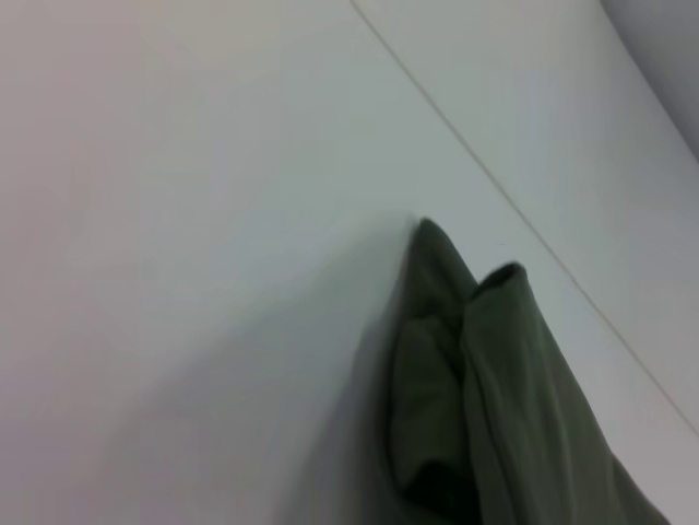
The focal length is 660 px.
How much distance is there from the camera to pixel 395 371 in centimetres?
26.7

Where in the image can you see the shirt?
(481, 372)

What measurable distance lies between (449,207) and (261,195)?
0.141m

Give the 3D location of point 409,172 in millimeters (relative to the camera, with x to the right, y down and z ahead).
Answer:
(35, -49, 348)

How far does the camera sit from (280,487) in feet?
0.688

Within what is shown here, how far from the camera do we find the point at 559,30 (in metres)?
0.670

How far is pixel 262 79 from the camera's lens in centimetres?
28.6

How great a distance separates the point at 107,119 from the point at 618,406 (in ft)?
1.172

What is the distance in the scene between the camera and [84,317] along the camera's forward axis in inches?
7.23

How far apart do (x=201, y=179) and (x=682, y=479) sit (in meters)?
0.402

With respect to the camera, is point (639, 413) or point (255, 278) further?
point (639, 413)

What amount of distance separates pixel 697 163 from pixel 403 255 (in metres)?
0.798

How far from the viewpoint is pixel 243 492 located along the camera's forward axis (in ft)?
0.652

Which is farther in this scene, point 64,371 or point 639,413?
point 639,413

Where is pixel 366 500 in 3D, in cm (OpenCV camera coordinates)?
(0.9, 8.2, 23.5)

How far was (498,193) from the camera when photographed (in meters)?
0.423

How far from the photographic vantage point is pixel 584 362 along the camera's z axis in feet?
1.371
